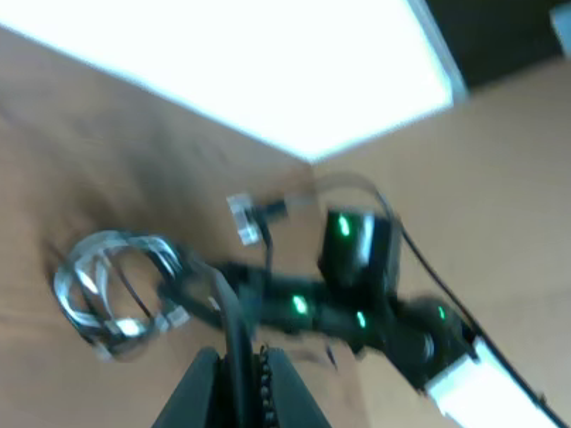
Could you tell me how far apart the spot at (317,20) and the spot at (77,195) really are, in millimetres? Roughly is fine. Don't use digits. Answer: three hundred ninety-eight millimetres
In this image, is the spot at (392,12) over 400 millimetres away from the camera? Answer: yes
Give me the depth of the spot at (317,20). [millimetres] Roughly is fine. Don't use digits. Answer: six hundred thirty-nine millimetres
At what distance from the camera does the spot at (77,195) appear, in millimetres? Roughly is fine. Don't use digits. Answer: five hundred eighteen millimetres
